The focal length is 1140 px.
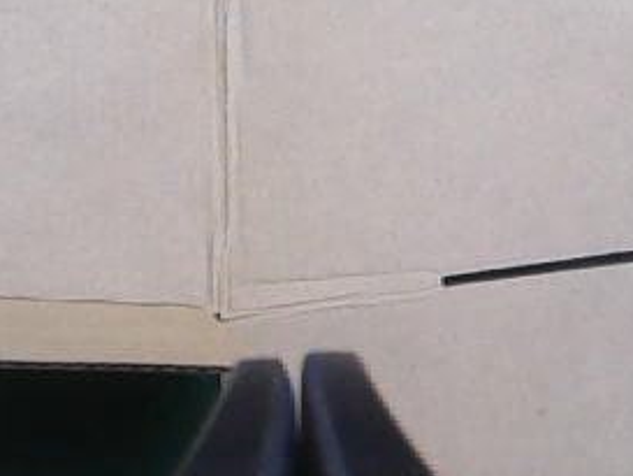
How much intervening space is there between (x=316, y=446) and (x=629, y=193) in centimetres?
22.4

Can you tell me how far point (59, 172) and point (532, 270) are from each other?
13.7 centimetres

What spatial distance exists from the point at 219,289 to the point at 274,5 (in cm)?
9.8

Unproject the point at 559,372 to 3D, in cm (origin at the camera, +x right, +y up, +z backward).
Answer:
(5.9, -3.3, -28.7)

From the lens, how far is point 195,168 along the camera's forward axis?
338 mm

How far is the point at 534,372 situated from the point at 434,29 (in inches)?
4.40

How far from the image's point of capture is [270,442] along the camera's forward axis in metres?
0.099

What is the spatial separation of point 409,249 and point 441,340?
0.027m

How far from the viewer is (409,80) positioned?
1.103 ft

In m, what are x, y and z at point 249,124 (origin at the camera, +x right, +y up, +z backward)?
(-0.020, 0.034, -0.341)

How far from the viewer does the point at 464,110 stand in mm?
328

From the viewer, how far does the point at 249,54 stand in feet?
1.159

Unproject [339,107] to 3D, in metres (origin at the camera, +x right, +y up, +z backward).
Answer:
(0.007, 0.038, -0.337)

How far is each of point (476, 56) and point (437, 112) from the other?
0.022m

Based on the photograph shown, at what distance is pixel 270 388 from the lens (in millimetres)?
109

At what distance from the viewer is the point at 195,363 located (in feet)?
0.945

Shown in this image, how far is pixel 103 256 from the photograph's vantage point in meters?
0.319

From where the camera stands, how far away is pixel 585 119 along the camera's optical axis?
12.51 inches

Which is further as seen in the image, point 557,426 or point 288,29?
point 288,29
